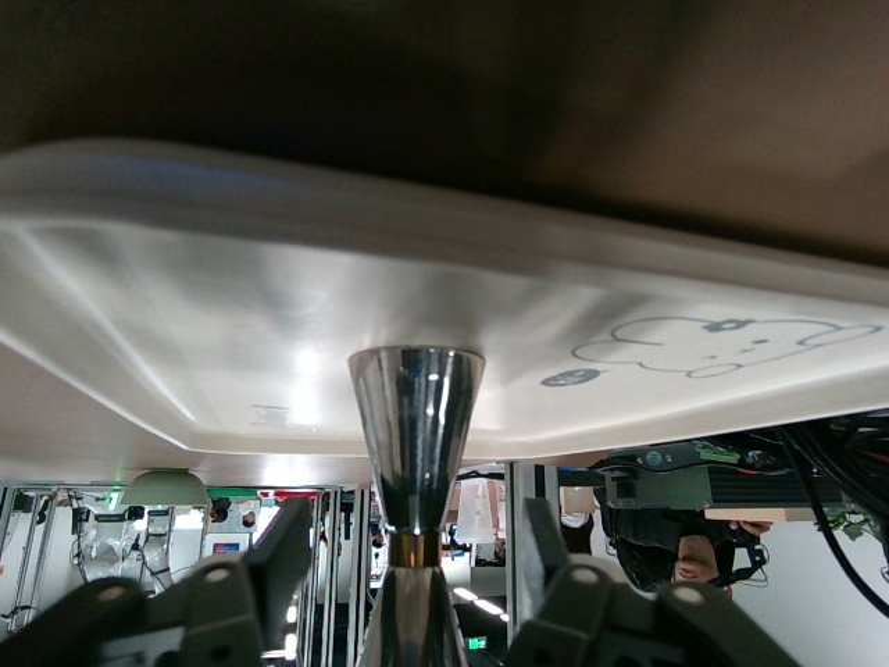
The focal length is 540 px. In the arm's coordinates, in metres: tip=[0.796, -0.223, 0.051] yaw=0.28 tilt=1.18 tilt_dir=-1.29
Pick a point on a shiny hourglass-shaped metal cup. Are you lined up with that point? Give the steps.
Shiny hourglass-shaped metal cup: at (413, 417)
Spot straight below the gripper: (414, 379)
Gap right in the image ≈ 0.002 m
Gap up in the image ≈ 0.033 m (as if seen from straight overhead; perspective puts the point's pixel below the landing spot)
Image right, in the arm's axes = (cos(yaw), sin(yaw)) = (cos(0.28), sin(0.28)) = (0.961, 0.276)
Image up, in the arm's axes = (-sin(yaw), cos(yaw)) = (-0.276, 0.961)
Move = gap right * image right + gap up * image up = 0.002 * (0.961, 0.276) + 0.033 * (-0.276, 0.961) = (-0.007, 0.032) m
New position = tip + move = (0.796, -0.223) + (-0.007, 0.032) = (0.789, -0.191) m
Length of the move = sqrt((-0.007)^2 + 0.032^2) = 0.033 m
Lined up (within 0.02 m)? 0.033 >= 0.02, so no
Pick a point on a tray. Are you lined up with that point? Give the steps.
Tray: at (210, 278)
Spot straight below the gripper: (414, 379)
Gap right in the image ≈ -0.031 m
Gap up in the image ≈ 0.088 m
Image right, in the arm's axes = (cos(yaw), sin(yaw)) = (cos(0.28), sin(0.28)) = (0.961, 0.276)
Image up, in the arm's axes = (-sin(yaw), cos(yaw)) = (-0.276, 0.961)
Move = gap right * image right + gap up * image up = -0.031 * (0.961, 0.276) + 0.088 * (-0.276, 0.961) = (-0.054, 0.076) m
New position = tip + move = (0.796, -0.223) + (-0.054, 0.076) = (0.742, -0.147) m
Length of the move = sqrt((-0.054)^2 + 0.076^2) = 0.093 m
Lined up (within 0.02 m)? 0.093 >= 0.02, so no
